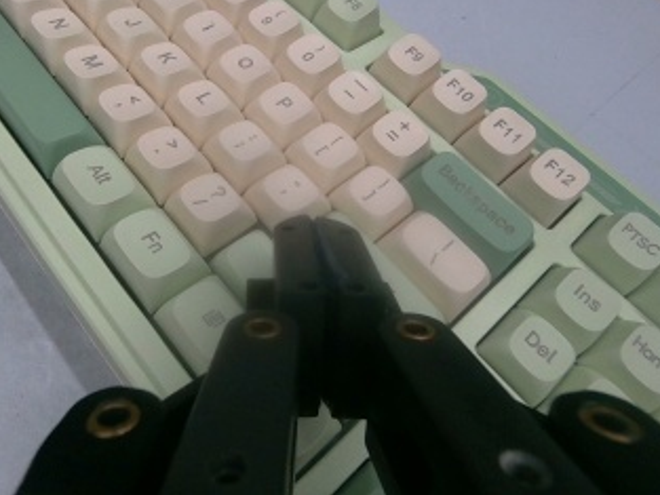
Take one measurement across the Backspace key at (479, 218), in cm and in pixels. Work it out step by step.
Actual size ≈ 3.5 cm
Edges: (423, 165), (520, 256)
Size in the image = sqrt((520 - 423)^2 + (256 - 165)^2) = 133 px
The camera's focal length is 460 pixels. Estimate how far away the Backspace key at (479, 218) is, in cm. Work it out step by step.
Depth = focal length * actual size / size in the image = 460 * 3.5 / 133 = 12.1 cm
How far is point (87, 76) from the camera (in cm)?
12.7
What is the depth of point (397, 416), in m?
0.066
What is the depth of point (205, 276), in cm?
10.8
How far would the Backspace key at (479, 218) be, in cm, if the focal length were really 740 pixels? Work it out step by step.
Depth = focal length * actual size / size in the image = 740 * 3.5 / 133 = 19.5 cm
